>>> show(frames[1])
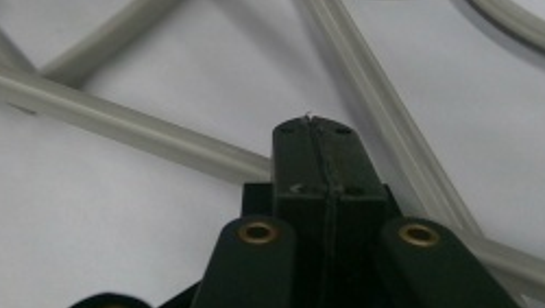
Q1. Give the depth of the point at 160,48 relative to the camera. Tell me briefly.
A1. It's 16.5 centimeters away.

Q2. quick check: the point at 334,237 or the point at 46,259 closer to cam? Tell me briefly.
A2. The point at 334,237 is closer.

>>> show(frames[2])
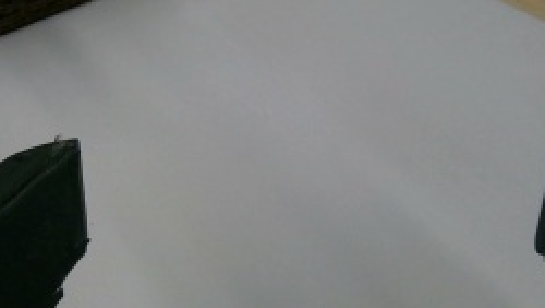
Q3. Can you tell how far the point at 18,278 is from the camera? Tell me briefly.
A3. That's 7.0 centimeters.

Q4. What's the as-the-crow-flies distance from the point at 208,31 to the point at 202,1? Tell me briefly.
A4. 4.6 centimeters

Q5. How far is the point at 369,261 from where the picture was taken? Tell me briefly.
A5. Approximately 25.2 centimeters.

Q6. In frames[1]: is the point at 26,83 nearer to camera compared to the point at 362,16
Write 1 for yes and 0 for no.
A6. 1

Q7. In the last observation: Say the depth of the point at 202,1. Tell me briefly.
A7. Looks like 40.3 centimeters.

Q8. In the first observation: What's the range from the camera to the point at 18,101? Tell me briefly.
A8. Depth: 14.6 centimeters.

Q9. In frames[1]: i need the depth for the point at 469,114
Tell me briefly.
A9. Approximately 15.4 centimeters.

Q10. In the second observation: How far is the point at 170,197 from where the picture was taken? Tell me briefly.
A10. Around 27.5 centimeters.

